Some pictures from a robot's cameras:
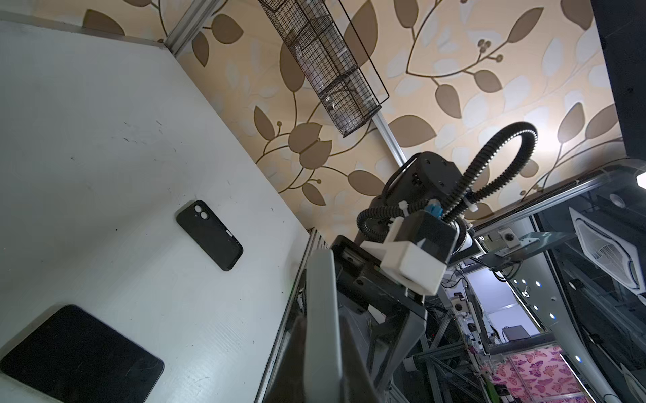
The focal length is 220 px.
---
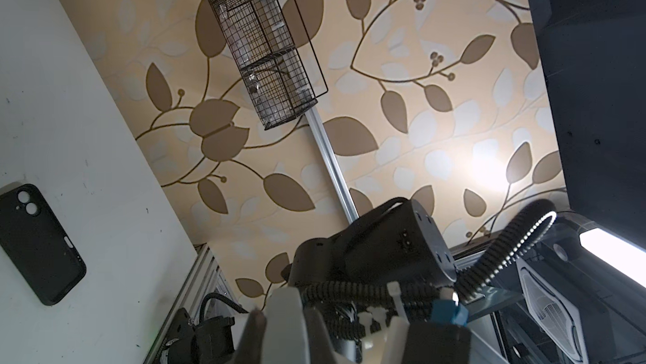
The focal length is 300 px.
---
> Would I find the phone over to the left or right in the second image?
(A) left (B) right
A
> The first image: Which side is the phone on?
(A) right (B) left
B
